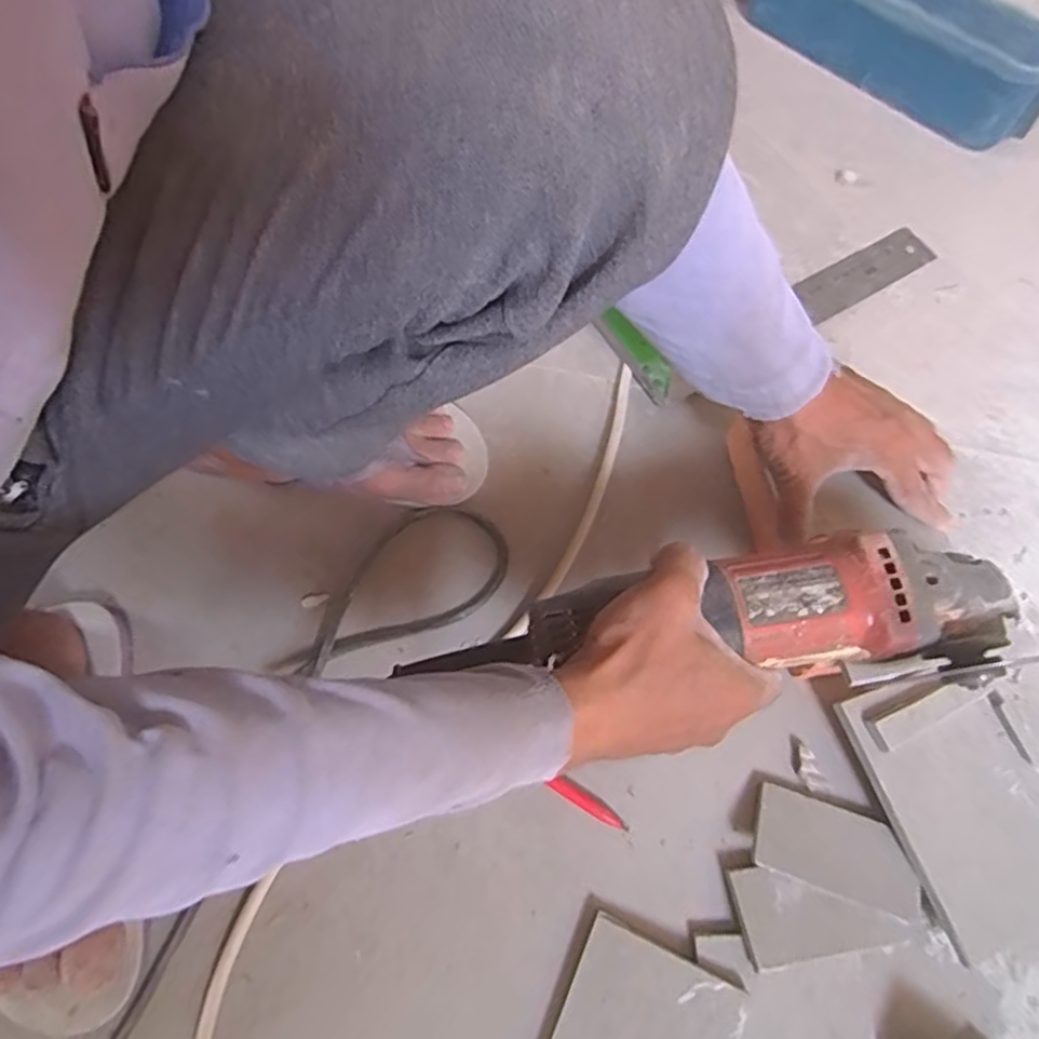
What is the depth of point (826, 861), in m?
0.416
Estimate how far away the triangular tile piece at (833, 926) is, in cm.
41.2
